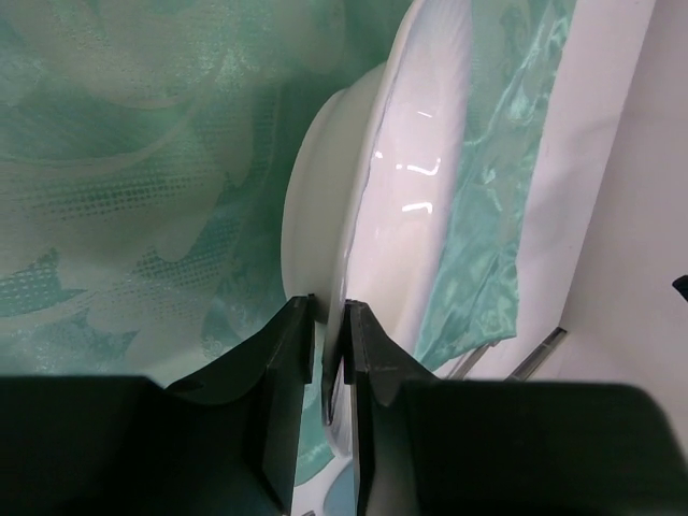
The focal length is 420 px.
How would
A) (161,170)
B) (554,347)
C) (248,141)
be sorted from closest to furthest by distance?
(161,170), (248,141), (554,347)

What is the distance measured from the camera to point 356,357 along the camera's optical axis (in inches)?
3.69

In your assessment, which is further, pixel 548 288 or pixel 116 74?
pixel 548 288

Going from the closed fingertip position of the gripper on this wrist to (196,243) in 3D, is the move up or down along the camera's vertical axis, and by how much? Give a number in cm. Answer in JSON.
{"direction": "up", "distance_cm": 2.4}

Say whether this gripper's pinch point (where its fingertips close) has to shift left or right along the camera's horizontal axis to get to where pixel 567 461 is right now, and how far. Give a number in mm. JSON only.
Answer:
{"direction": "right", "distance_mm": 22}

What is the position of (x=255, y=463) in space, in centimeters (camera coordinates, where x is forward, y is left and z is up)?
(6.5, 1.4, -3.1)

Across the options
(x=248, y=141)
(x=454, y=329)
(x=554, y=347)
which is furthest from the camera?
(x=554, y=347)

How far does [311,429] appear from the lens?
0.276 m

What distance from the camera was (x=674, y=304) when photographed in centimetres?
65.2

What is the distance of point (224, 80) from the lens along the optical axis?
159mm

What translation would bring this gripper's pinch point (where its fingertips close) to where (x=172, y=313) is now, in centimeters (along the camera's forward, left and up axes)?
(2.7, 6.6, -0.5)

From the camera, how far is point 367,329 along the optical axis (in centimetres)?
11.2

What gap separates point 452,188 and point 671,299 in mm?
597

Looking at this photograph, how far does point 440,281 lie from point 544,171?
0.635ft

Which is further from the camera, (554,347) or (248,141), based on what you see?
(554,347)

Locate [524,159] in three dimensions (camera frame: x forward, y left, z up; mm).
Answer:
(382, -164, 93)

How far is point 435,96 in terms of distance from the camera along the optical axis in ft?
0.706

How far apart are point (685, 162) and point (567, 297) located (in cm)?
25.4

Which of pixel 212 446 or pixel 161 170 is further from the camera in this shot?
pixel 161 170

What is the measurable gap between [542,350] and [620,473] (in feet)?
2.473

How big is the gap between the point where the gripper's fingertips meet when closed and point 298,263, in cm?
2.1

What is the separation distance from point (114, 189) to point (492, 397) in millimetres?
149

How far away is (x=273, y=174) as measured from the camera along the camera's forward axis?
0.191 m

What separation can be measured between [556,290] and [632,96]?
302mm

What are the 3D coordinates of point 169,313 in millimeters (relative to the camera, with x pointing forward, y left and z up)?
(176, 73, -21)

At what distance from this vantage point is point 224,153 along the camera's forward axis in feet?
0.557

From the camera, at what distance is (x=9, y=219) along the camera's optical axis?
5.03 inches
